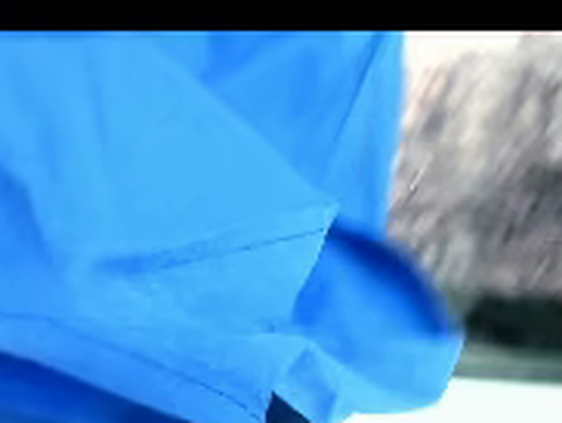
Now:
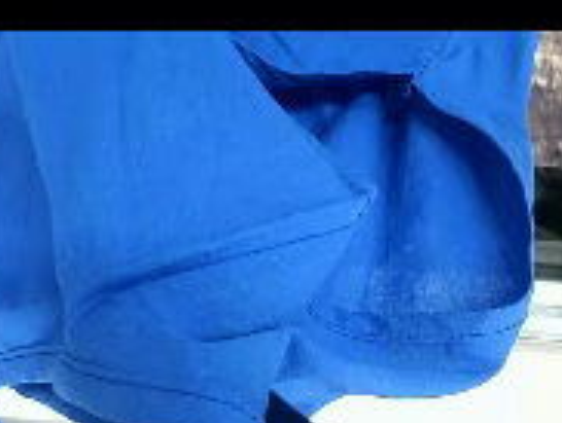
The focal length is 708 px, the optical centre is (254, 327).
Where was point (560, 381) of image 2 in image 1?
out of view
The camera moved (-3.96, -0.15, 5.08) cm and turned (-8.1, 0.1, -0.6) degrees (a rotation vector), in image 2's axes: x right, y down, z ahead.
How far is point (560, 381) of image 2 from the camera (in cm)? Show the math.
Match in image 1: out of view, so can't triangulate
Depth by eye ≈ 42.6 cm
